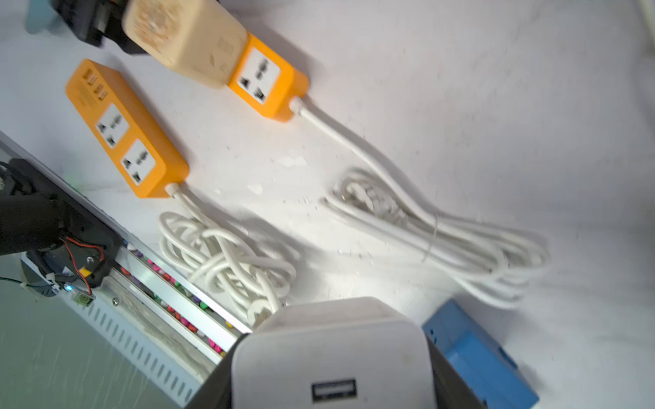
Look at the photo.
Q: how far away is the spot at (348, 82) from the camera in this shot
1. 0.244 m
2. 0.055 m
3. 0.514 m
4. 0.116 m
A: 1.
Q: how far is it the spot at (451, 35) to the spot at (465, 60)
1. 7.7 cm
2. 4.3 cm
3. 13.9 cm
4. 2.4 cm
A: 4.
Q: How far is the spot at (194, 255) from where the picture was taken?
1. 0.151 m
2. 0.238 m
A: 2.
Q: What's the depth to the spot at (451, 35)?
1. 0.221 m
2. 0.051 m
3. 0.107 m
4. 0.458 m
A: 1.
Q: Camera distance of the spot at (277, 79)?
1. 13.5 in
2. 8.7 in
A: 2.
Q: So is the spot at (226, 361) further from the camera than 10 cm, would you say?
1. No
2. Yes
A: 1.
